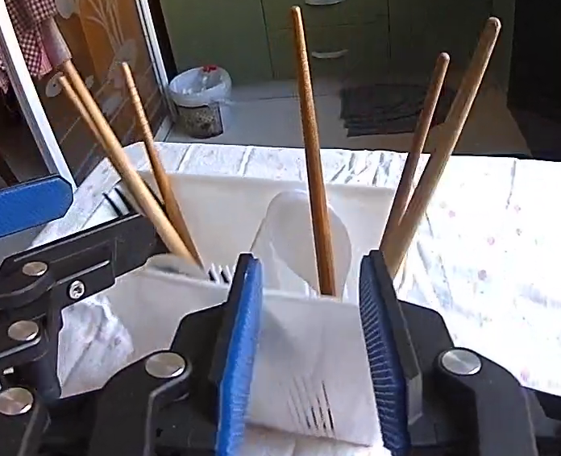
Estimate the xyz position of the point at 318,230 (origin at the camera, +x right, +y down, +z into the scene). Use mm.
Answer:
(16, 1, 206)

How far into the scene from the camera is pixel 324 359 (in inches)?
8.19

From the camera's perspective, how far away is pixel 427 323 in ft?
0.317

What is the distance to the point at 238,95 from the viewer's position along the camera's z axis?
2017 millimetres

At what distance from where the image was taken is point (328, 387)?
0.229 m

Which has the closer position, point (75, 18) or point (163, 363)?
point (163, 363)

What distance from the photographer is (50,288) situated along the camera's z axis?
0.120 m

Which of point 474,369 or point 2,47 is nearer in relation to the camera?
point 474,369

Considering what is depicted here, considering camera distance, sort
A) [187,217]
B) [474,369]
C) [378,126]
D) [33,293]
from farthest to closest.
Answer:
[378,126] → [187,217] → [33,293] → [474,369]

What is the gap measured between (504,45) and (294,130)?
2.763ft

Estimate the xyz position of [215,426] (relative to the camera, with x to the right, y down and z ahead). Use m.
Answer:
(-0.011, 0.033, 0.077)

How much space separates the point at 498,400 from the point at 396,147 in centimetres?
166.9

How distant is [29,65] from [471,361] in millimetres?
1297

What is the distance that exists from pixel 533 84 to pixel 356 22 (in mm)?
733

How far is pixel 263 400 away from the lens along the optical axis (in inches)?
10.28

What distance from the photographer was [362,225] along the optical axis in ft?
0.706

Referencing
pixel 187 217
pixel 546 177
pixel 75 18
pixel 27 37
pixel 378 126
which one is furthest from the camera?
pixel 378 126

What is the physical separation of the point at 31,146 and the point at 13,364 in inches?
87.40

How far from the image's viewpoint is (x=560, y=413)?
7.3 cm

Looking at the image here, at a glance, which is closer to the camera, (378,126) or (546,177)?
(546,177)

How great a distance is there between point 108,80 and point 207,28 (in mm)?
526

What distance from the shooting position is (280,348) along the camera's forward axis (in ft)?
0.687

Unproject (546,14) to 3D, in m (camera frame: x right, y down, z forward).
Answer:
(0.719, -0.552, 1.106)
